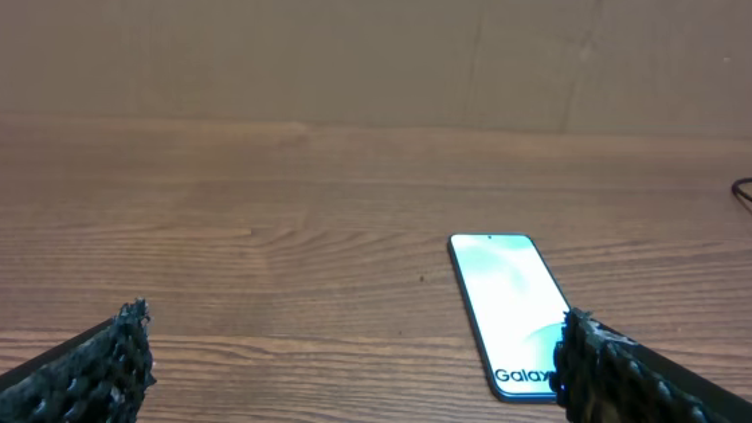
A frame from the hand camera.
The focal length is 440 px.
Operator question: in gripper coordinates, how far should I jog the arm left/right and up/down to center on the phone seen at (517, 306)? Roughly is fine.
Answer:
Right 12 centimeters and down 15 centimeters.
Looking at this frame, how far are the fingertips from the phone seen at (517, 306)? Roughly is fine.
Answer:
26 centimeters.
